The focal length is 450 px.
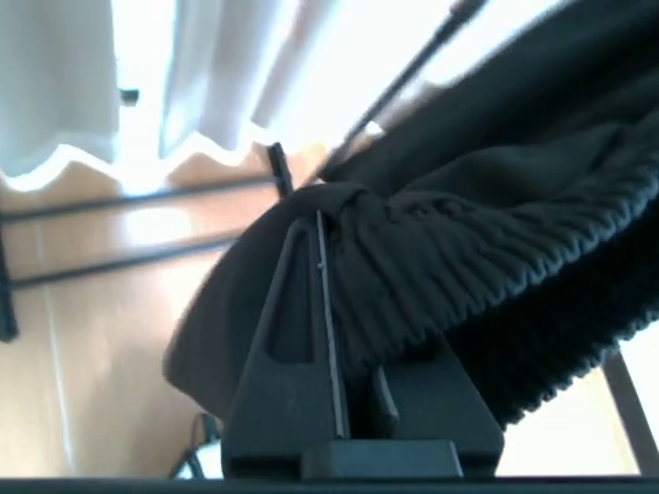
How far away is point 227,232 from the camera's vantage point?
1.23 m

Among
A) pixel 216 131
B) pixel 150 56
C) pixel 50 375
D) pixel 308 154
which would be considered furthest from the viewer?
pixel 308 154

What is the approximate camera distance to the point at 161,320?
1106 millimetres

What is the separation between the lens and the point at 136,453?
1.00m

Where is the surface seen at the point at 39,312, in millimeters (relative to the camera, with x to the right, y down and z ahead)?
(-681, 153, 1008)

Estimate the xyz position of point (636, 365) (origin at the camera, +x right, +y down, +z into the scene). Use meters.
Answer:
(0.957, 0.372, 1.461)

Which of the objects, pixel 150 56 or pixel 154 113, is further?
pixel 154 113

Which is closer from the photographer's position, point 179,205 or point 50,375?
point 50,375

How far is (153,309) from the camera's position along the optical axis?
110.6 cm

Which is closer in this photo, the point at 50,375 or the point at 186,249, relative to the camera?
the point at 50,375

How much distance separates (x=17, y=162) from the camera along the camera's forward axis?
0.98m

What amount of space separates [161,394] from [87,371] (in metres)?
0.18

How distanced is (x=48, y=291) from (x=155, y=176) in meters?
0.40

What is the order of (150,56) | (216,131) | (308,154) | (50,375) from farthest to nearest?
1. (308,154)
2. (216,131)
3. (50,375)
4. (150,56)

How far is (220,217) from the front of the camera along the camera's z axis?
123.6cm

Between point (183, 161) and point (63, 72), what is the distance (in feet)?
1.46

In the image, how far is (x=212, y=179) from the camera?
1.26 metres

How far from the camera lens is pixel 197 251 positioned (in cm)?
118.4

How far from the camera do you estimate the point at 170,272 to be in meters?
1.15

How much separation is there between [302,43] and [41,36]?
0.49 m

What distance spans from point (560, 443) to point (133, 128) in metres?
1.55

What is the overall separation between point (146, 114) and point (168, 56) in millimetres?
332

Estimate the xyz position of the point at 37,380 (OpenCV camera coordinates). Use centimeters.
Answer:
(-65.9, 30.3, 97.0)
